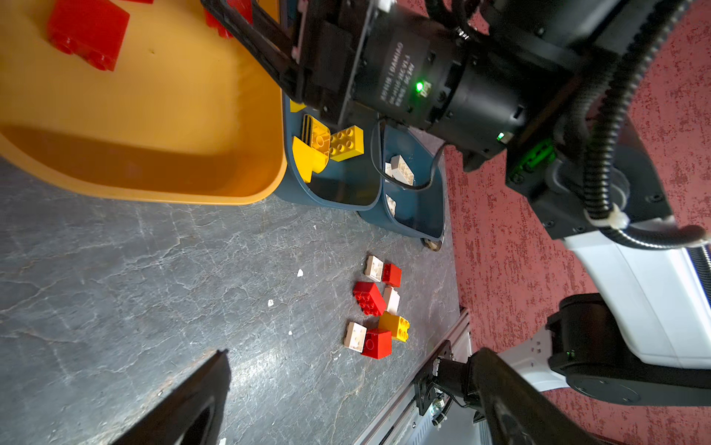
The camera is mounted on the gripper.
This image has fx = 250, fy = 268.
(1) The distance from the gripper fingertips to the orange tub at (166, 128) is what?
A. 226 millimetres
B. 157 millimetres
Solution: A
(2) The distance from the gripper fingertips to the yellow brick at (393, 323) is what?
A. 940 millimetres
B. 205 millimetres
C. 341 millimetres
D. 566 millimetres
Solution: C
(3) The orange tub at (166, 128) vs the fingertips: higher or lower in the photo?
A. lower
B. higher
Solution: B
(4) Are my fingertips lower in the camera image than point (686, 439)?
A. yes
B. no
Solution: B
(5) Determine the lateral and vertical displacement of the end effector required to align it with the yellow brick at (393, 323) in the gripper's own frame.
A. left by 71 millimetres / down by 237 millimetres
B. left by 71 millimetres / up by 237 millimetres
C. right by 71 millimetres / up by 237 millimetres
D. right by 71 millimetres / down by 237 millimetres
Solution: D
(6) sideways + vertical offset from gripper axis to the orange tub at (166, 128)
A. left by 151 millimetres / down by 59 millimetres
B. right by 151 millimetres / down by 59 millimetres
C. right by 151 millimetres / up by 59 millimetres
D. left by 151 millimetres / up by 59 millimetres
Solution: D
